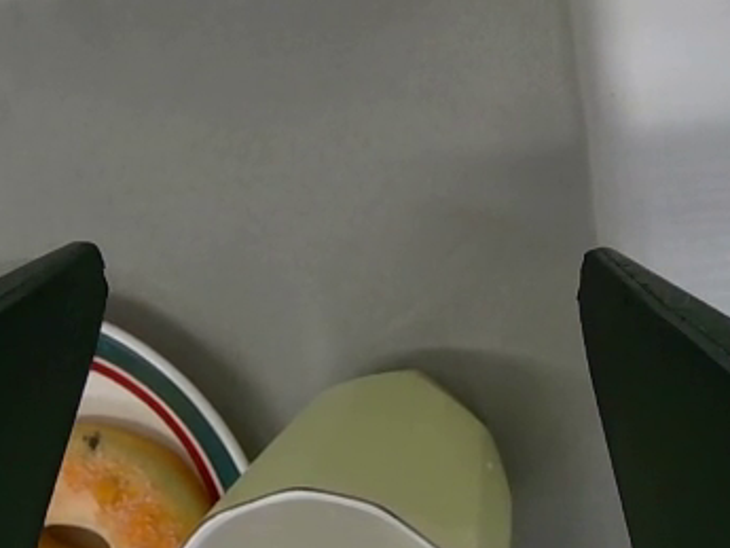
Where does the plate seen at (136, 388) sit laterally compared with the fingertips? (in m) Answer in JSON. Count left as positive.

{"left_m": 0.081}

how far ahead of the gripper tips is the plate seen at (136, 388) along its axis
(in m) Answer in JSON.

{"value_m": 0.051}

